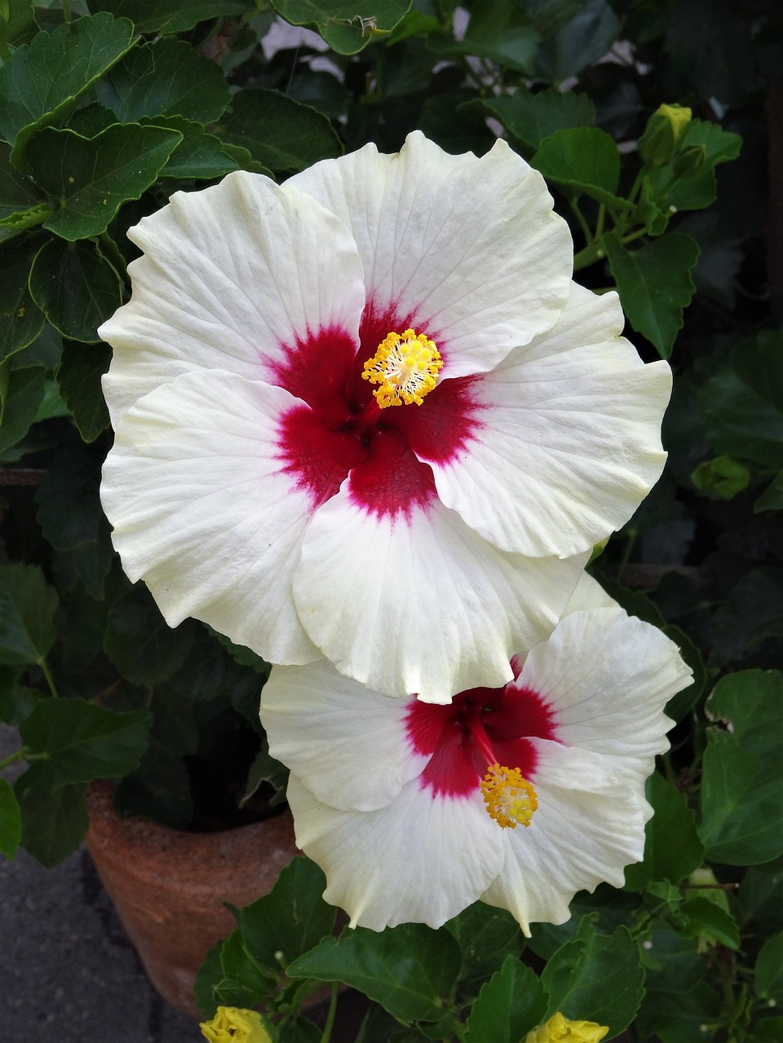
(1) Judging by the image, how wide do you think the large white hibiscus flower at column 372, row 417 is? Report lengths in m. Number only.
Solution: 0.149
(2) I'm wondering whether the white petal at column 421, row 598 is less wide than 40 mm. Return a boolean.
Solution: False
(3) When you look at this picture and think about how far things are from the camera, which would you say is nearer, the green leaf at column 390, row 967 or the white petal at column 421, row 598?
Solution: white petal
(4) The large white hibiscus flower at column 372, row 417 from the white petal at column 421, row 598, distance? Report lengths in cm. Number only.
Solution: 6.4
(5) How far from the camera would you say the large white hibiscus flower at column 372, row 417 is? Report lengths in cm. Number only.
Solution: 42.8
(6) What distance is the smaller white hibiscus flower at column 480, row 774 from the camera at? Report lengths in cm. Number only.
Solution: 45.7
